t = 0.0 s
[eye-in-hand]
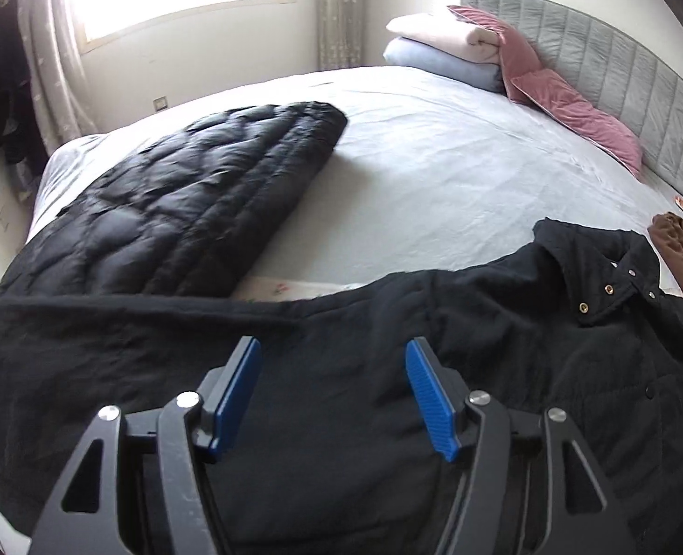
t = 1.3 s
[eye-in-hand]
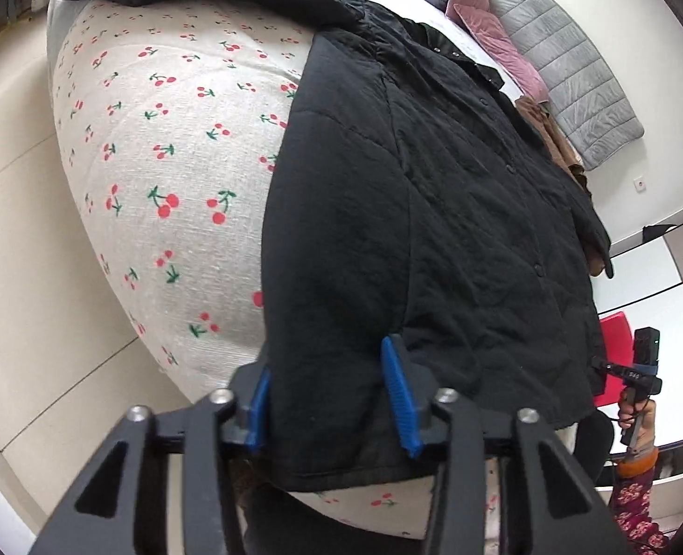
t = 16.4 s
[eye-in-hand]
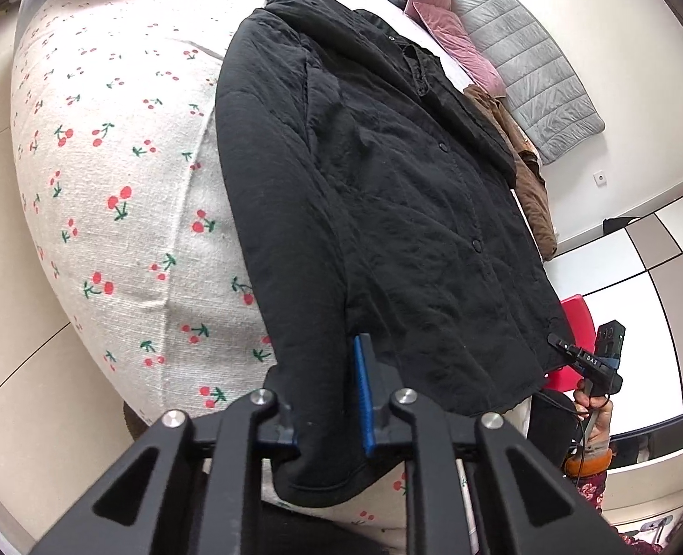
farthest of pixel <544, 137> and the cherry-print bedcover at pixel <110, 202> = pixel <544, 137>
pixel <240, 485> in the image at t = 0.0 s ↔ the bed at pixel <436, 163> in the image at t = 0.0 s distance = 43 cm
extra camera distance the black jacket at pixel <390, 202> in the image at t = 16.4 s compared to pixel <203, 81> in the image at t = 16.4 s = 7 cm
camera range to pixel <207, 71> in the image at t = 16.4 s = 15 cm
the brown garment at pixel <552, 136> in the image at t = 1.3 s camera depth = 63 cm
